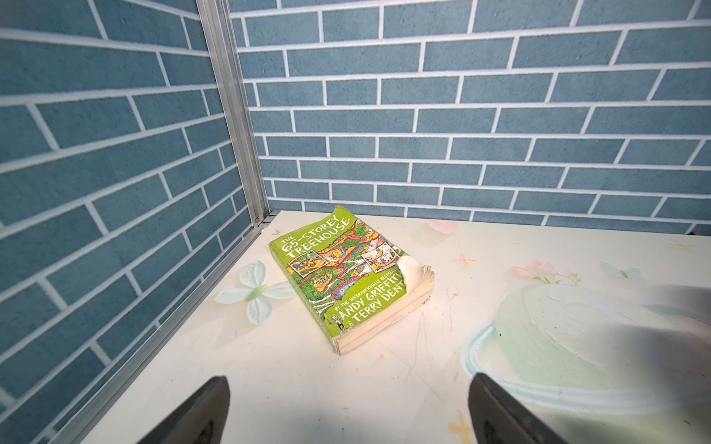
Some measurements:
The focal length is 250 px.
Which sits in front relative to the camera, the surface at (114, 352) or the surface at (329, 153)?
The surface at (114, 352).
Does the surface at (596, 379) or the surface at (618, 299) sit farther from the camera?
The surface at (618, 299).
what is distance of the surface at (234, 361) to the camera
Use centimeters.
Around 24.3 centimeters.
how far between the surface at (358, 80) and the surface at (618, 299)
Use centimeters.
Around 44.5 centimeters.
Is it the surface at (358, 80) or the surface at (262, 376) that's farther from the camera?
The surface at (358, 80).
